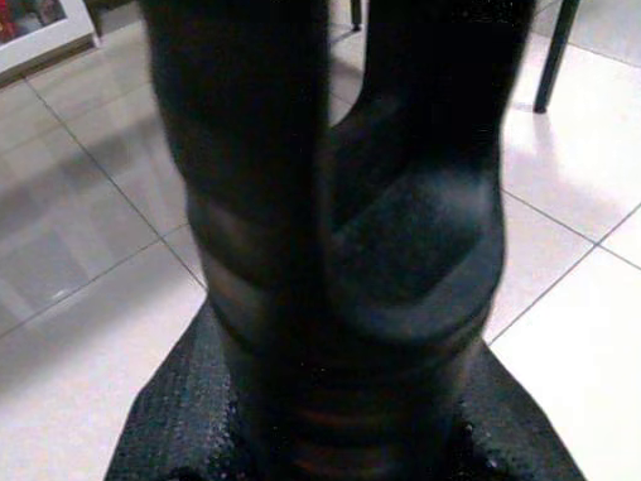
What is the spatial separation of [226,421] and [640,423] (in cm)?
82.0

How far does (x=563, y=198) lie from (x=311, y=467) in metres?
1.023

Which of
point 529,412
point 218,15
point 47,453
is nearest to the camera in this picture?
point 218,15

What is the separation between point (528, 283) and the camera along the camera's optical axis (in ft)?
2.846

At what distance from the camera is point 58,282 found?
935 millimetres

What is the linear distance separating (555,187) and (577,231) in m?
0.108

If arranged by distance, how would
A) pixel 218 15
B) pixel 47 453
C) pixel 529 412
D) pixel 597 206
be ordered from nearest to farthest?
pixel 218 15 → pixel 529 412 → pixel 47 453 → pixel 597 206

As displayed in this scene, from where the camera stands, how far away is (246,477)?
6.1 cm

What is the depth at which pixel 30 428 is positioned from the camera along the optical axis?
768mm

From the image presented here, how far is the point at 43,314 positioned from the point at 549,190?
38.04 inches

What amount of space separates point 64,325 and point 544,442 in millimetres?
953

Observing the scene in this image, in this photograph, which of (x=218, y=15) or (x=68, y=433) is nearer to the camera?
(x=218, y=15)

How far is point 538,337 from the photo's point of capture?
80.9 centimetres

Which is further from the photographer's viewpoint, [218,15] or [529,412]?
[529,412]

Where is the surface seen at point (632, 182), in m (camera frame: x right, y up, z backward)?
(0.581, 0.108, -0.981)

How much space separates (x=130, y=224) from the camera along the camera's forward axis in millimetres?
1013

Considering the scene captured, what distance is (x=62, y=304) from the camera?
0.902 meters

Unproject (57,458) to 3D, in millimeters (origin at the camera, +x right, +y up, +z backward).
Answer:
(-395, -328, -737)

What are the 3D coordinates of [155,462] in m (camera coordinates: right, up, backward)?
(-0.019, -0.025, -0.056)

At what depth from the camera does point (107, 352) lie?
83.6cm

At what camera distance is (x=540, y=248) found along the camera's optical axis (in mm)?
909

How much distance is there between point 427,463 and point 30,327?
0.981 metres
